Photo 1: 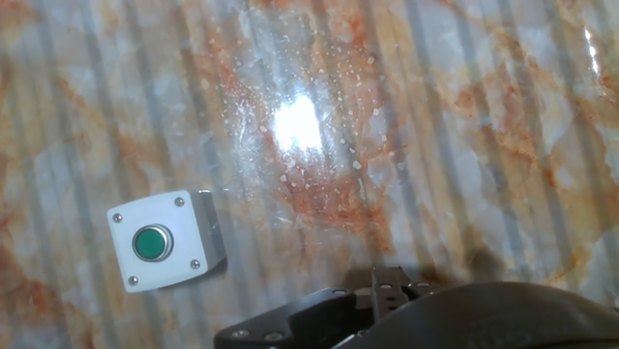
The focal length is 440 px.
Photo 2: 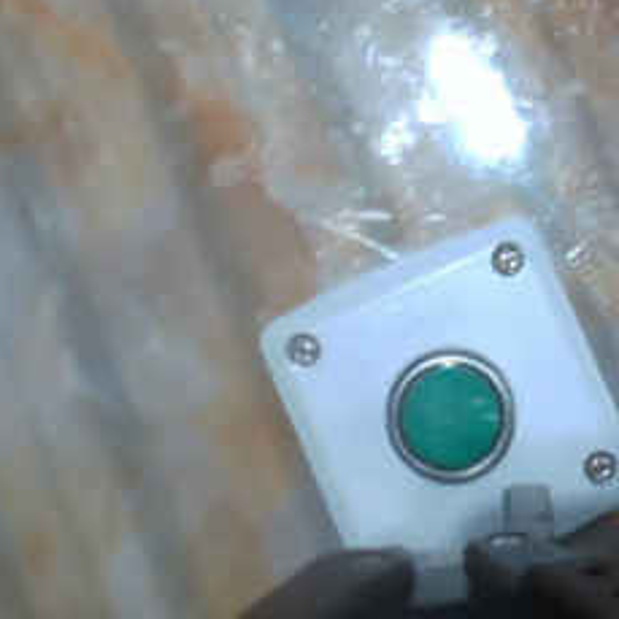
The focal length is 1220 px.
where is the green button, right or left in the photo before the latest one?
left
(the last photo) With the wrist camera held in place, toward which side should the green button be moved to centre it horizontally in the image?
left
